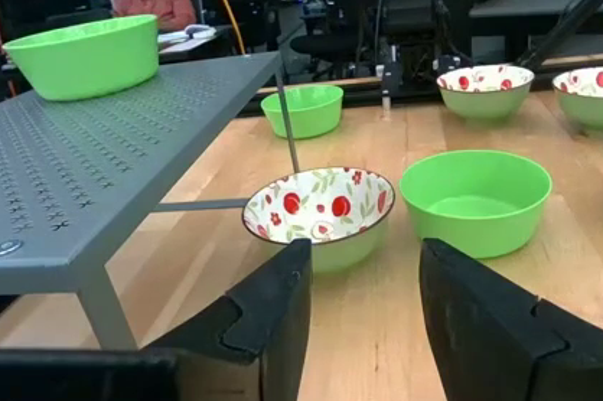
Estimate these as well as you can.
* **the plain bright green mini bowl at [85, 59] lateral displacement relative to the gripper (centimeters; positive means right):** -19.0
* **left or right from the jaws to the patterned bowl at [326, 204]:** left
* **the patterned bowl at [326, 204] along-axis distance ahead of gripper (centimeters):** 29.7
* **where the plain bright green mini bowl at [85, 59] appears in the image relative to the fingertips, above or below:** above
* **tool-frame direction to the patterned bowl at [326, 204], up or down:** down
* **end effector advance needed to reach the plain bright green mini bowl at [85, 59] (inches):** 10.2
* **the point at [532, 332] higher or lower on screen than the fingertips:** lower
